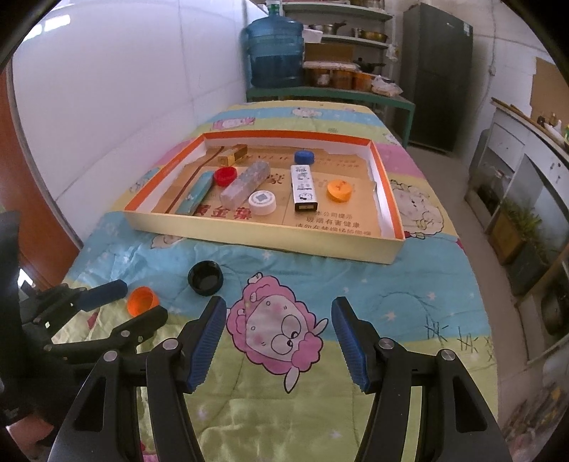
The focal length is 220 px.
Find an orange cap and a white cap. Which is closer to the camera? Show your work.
Orange cap: at (143, 299), depth ≈ 16.5 cm
White cap: at (261, 201), depth ≈ 23.0 cm
Depths: 16.5 < 23.0
Answer: orange cap
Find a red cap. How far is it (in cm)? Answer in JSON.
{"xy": [224, 175], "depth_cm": 28.1}
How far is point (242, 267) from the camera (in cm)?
19.1
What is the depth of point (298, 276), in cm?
18.4
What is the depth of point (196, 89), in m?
0.468
